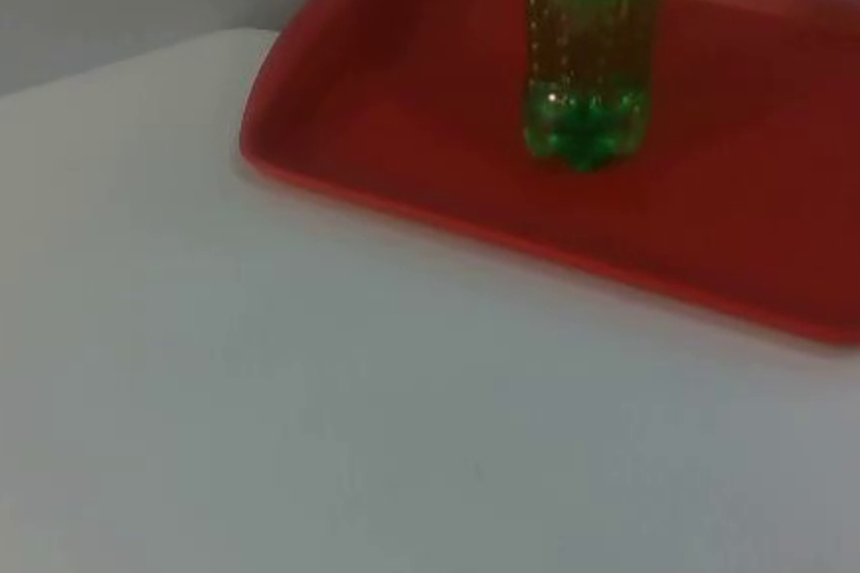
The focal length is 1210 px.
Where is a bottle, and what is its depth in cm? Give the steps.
Location: (594, 14)
Opposite edges: (531, 65), (650, 69)
Apparent size = √((650 - 531)² + (69 - 65)²) = 119 px
Physical size ≈ 5.7 cm
Depth = focal length × physical size / apparent size = 1210 × 5.7 / 119 = 58.0 cm
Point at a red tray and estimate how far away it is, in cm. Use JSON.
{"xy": [791, 198], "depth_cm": 58.9}
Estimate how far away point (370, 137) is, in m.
0.66
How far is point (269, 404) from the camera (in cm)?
54.1
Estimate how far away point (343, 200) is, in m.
0.62
